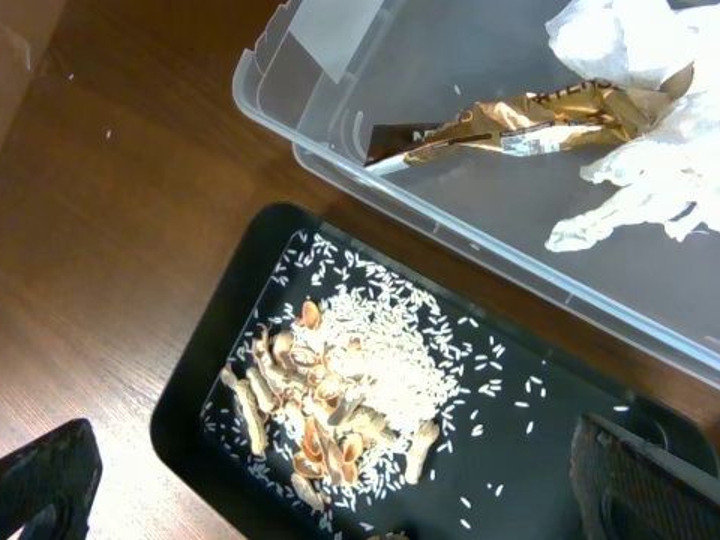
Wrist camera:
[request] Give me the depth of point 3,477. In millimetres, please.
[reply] about 67 mm
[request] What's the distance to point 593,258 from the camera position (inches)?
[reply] about 10.7 in
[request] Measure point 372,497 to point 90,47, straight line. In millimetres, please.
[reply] about 441 mm
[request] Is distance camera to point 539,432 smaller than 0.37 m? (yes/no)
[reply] yes
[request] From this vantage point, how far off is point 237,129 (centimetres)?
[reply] about 36.3 cm
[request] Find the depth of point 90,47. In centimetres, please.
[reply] about 42.5 cm
